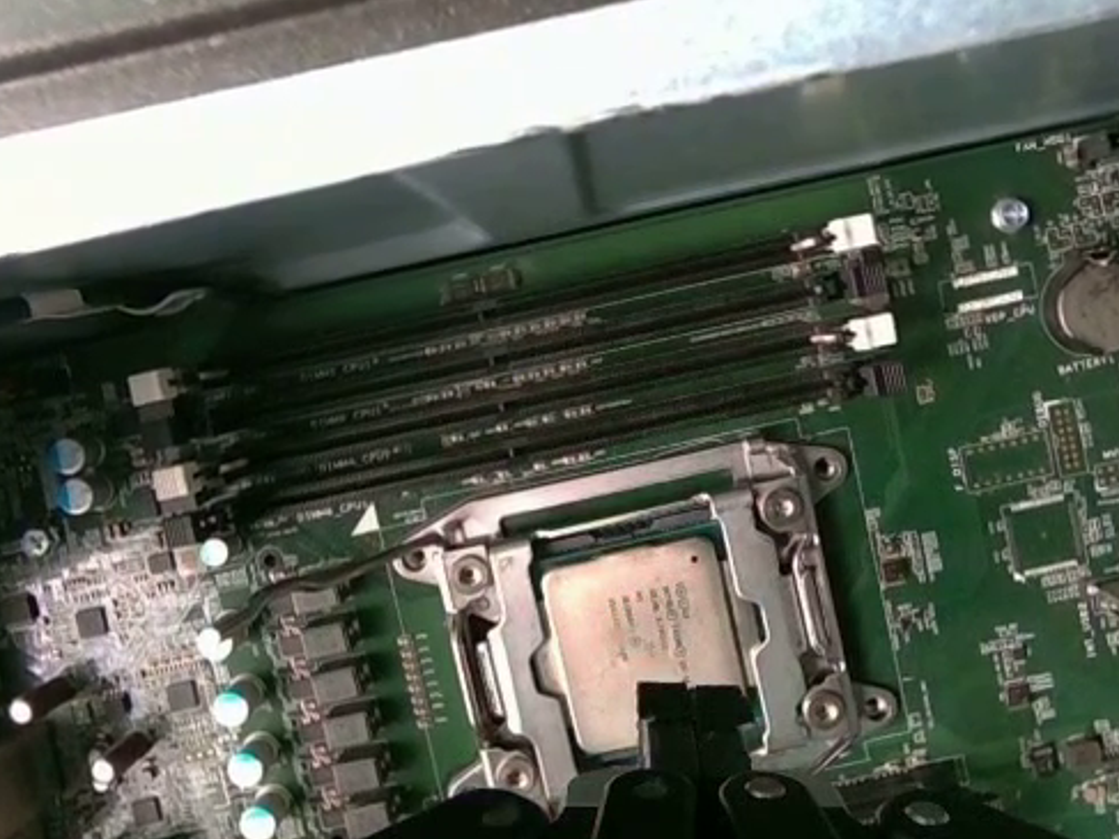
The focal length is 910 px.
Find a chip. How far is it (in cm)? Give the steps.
Pixel: (639, 614)
Opposite edges: (557, 665), (732, 625)
Size in pixels = √((732 - 557)² + (665 - 625)²) = 180 px
Actual size ≈ 3.9 cm
Distance from the camera = focal length · actual size / size in pixels = 910 · 3.9 / 180 = 19.7 cm
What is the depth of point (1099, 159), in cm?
20.1
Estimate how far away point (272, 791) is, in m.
0.20
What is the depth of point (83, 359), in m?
0.20
